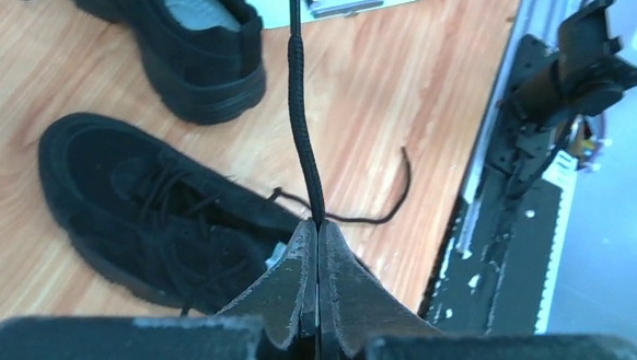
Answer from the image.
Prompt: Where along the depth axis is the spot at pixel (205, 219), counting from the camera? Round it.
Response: Roughly 30 cm from the viewpoint.

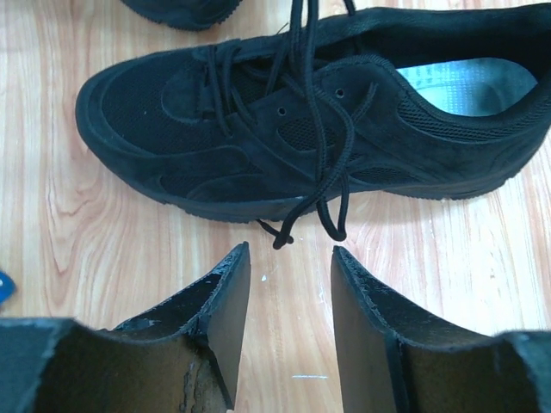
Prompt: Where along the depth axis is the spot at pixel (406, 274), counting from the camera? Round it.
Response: Roughly 25 cm from the viewpoint.

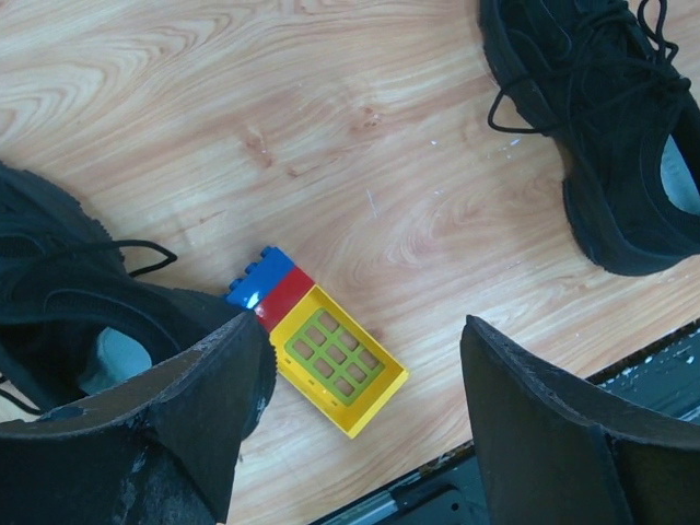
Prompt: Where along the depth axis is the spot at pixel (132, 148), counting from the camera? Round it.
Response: Roughly 35 cm from the viewpoint.

